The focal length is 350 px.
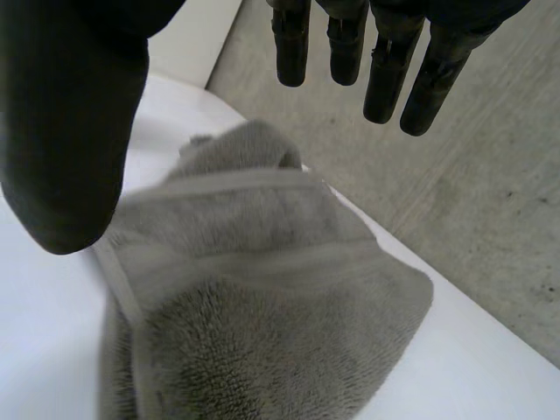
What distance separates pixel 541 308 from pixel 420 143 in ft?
0.937

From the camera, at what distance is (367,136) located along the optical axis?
0.608 m

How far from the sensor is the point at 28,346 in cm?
16.0

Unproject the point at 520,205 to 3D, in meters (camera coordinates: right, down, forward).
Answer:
(0.337, -0.003, 0.472)

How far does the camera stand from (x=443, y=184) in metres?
0.533

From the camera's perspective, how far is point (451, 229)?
525 mm

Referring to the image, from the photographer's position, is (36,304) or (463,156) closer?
(36,304)

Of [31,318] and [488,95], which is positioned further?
[488,95]

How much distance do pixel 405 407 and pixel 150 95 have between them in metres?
0.538

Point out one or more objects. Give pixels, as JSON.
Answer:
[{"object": "towel", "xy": [262, 305]}]

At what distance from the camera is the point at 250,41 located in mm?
773

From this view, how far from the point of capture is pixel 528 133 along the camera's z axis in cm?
46.6

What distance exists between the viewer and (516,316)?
47.5cm

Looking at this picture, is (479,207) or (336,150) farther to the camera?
(336,150)

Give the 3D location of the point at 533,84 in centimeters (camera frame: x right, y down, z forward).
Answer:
(34.8, -16.7, 46.3)

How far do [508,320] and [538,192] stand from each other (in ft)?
0.597

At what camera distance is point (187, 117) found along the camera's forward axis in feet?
1.830

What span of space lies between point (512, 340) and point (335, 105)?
46.2 centimetres
